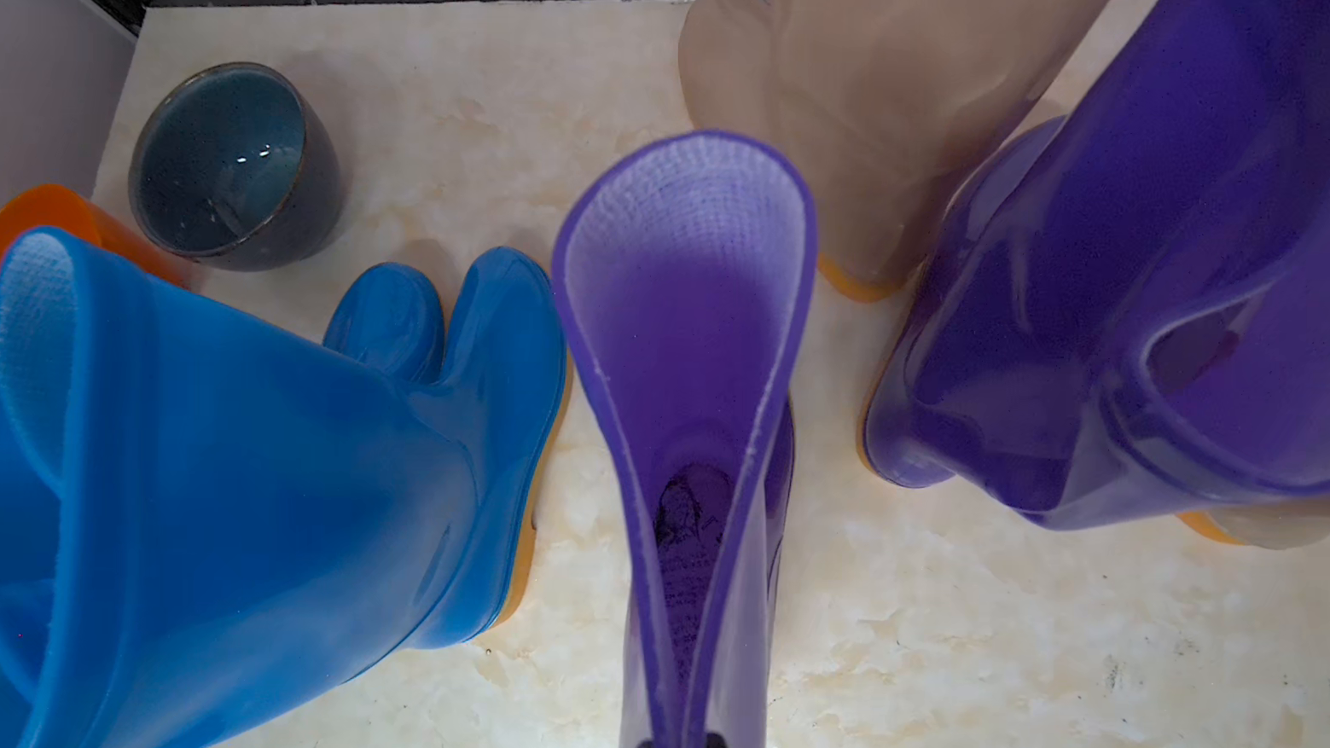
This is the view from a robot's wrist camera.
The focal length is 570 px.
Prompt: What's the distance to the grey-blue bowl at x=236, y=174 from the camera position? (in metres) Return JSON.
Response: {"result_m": 0.450}

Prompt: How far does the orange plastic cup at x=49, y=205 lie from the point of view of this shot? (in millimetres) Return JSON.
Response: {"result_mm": 416}

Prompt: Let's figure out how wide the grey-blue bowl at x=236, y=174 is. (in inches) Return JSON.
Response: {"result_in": 5.8}

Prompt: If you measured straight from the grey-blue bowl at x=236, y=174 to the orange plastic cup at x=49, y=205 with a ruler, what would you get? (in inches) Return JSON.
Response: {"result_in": 4.8}

